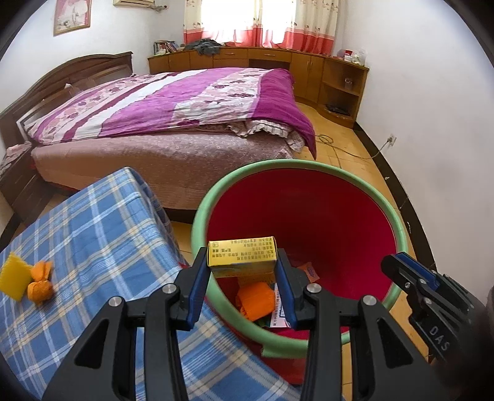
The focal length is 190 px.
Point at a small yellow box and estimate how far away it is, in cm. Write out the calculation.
Location: (230, 258)
Edges: (207, 260), (276, 254)
Size in pixels = √((276 - 207)² + (260 - 254)²) = 69 px
Physical size ≈ 4.0 cm
Distance from the camera = focal length × physical size / size in pixels = 190 × 4.0 / 69 = 11.0 cm
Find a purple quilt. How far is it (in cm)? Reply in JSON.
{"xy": [256, 102], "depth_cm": 56.1}
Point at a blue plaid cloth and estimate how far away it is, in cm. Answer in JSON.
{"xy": [108, 241], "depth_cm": 19.8}
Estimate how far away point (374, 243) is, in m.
0.215
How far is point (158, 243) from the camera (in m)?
0.204
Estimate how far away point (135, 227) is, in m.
0.216
